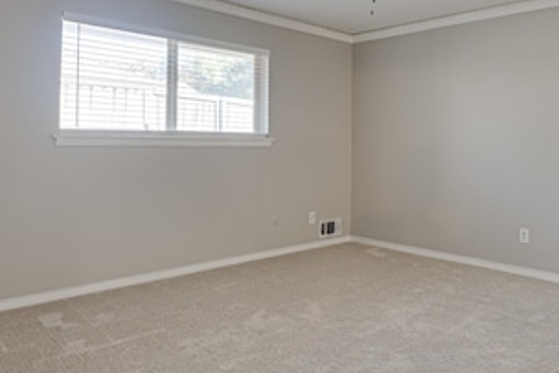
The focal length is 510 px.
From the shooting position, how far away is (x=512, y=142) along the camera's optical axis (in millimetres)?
4315

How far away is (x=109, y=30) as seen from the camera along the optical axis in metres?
4.07

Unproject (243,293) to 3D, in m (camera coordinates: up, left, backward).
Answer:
(-0.78, 0.23, -3.98)

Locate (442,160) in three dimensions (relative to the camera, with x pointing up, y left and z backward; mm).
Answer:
(264, -1648, -4893)

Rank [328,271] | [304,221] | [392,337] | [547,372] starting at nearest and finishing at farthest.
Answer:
[547,372], [392,337], [328,271], [304,221]

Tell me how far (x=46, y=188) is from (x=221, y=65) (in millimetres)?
1802

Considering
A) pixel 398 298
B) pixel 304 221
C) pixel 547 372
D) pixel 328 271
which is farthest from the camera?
pixel 304 221

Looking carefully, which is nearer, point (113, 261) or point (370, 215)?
point (113, 261)

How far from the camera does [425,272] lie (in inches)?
174

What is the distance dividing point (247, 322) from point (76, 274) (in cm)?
145

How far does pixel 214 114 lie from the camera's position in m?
4.74

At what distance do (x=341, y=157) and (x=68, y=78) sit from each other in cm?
292

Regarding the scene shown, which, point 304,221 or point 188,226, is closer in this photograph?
point 188,226

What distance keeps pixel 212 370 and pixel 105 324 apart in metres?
1.02

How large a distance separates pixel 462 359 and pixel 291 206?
2.87m

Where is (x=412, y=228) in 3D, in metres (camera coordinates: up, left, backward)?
(-0.43, -1.42, -5.21)

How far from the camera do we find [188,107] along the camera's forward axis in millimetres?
4579

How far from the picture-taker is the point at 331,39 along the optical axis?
18.1 feet

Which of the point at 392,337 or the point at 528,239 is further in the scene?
the point at 528,239

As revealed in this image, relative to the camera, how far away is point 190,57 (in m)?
4.54

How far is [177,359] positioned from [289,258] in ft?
7.67

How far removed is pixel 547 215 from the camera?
13.5 feet

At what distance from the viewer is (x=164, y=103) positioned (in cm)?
442
